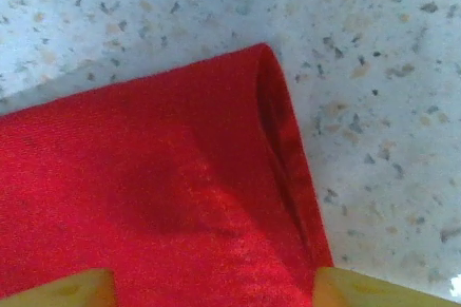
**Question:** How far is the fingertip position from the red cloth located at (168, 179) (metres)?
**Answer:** Around 0.028 m

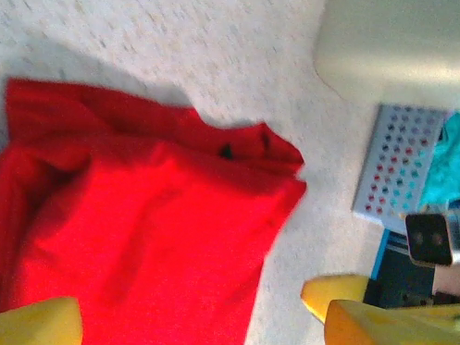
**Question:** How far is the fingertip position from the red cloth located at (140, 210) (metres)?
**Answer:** Around 0.103 m

